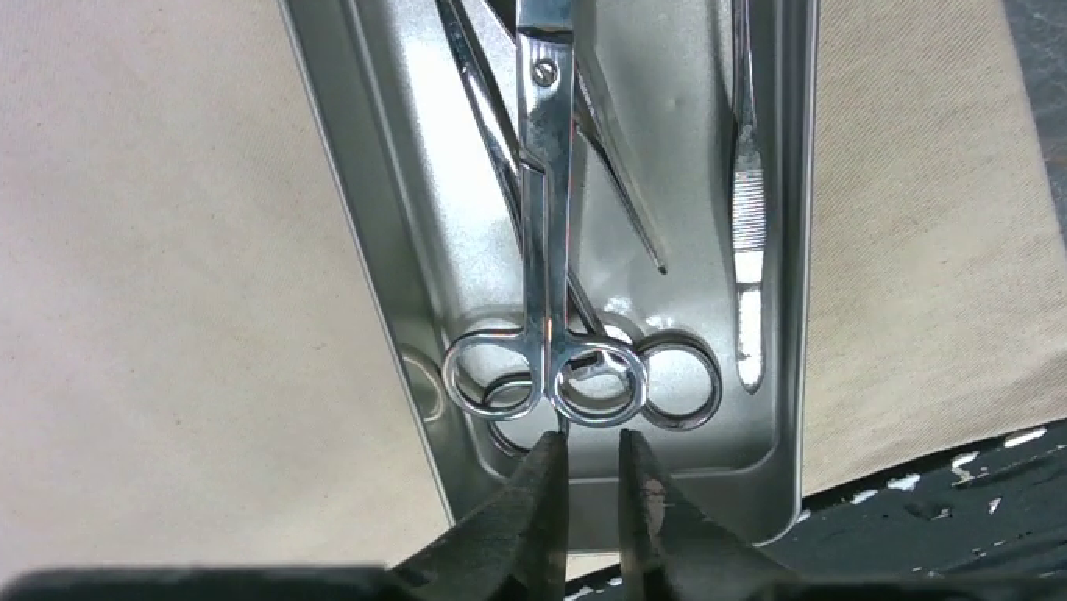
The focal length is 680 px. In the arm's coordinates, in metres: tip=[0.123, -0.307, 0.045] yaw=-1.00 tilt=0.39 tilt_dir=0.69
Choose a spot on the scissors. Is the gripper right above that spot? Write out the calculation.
Scissors: at (563, 356)
Spot straight below the gripper: (598, 378)
Error right in the image ≈ -0.009 m
Error up in the image ≈ 0.008 m
Image right, in the arm's axes = (cos(yaw), sin(yaw)) = (cos(-1.00), sin(-1.00)) = (0.540, -0.841)
Image up, in the arm's axes = (-sin(yaw), cos(yaw)) = (0.841, 0.540)
Move = error right × image right + error up × image up = -0.009 × (0.540, -0.841) + 0.008 × (0.841, 0.540) = (0.002, 0.012) m
Goal = tip + move = (0.123, -0.307) + (0.002, 0.012) = (0.125, -0.295) m
Length of the move = √(0.002² + 0.012²) = 0.012 m
Lined up (within 0.02 m)? 0.012 < 0.02, so yes
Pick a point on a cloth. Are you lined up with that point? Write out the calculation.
Cloth: at (169, 414)
Spot straight below the gripper: (598, 378)
Error right in the image ≈ -0.123 m
Error up in the image ≈ -0.016 m
Image right, in the arm's axes = (cos(yaw), sin(yaw)) = (cos(-1.00), sin(-1.00)) = (0.540, -0.841)
Image up, in the arm's axes = (-sin(yaw), cos(yaw)) = (0.841, 0.540)
Move = error right × image right + error up × image up = -0.123 × (0.540, -0.841) + (-0.016) × (0.841, 0.540) = (-0.080, 0.095) m
Goal = tip + move = (0.123, -0.307) + (-0.080, 0.095) = (0.043, -0.212) m
Length of the move = √((-0.080)² + 0.095²) = 0.124 m
Lined up (within 0.02 m)? 0.124 ≥ 0.02, so no
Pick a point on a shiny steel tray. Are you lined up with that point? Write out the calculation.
Shiny steel tray: at (421, 197)
Spot straight below the gripper: (598, 378)
Error right in the image ≈ -0.041 m
Error up in the image ≈ 0.048 m
Image right, in the arm's axes = (cos(yaw), sin(yaw)) = (cos(-1.00), sin(-1.00)) = (0.540, -0.841)
Image up, in the arm's axes = (-sin(yaw), cos(yaw)) = (0.841, 0.540)
Move = error right × image right + error up × image up = -0.041 × (0.540, -0.841) + 0.048 × (0.841, 0.540) = (0.018, 0.060) m
Goal = tip + move = (0.123, -0.307) + (0.018, 0.060) = (0.141, -0.247) m
Length of the move = √(0.018² + 0.060²) = 0.063 m
Lined up (within 0.02 m)? 0.063 ≥ 0.02, so no
